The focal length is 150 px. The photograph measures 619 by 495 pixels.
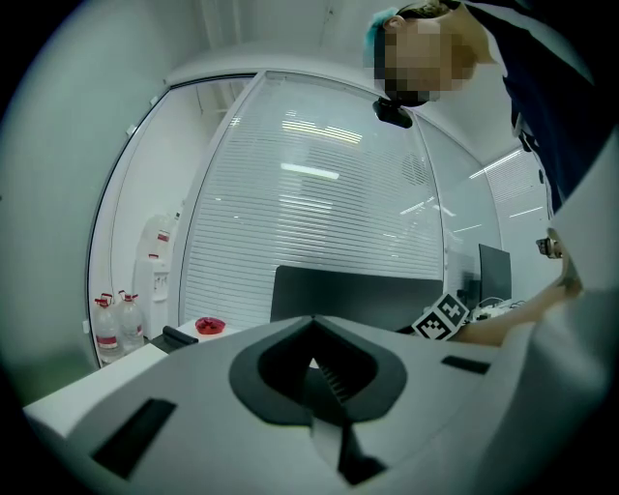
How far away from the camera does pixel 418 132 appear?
0.803m

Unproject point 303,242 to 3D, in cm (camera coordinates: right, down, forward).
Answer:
(-3.0, -2.5, 54.6)

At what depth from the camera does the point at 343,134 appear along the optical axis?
0.659 meters

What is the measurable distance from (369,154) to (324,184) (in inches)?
13.67

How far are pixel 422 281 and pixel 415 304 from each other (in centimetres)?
10.7

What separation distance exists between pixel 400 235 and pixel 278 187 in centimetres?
59.0

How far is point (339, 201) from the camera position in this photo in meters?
0.594

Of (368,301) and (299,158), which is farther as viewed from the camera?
(299,158)

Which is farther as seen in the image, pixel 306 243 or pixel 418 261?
pixel 418 261

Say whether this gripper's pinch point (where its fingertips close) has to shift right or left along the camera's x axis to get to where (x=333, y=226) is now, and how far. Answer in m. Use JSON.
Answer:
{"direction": "right", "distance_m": 0.079}

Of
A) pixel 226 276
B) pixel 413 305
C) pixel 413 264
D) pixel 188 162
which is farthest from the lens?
pixel 188 162

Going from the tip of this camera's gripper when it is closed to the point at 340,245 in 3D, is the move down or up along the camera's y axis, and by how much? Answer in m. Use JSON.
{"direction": "up", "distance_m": 0.068}

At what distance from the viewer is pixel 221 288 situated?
0.477m

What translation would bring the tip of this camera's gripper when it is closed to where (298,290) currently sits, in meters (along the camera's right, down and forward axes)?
(-0.052, 0.088, 0.373)

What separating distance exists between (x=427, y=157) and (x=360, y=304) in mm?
1093

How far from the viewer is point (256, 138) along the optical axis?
0.578 meters

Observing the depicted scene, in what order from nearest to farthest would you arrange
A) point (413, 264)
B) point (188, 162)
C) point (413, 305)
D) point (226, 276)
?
1. point (226, 276)
2. point (413, 305)
3. point (413, 264)
4. point (188, 162)

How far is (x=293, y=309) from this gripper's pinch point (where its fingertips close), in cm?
39.8

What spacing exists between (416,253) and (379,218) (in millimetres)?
261

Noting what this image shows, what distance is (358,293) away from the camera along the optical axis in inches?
20.26

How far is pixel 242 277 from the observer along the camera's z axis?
0.495 meters

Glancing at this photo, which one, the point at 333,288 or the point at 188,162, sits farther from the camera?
the point at 188,162

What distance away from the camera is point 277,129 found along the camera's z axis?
0.603 meters

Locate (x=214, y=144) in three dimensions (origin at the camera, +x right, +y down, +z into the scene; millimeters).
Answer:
(-459, -495, 528)

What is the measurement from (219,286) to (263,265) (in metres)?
0.188

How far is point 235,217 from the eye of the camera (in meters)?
0.519

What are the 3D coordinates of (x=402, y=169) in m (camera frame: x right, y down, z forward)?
(0.521, -0.452, 0.691)
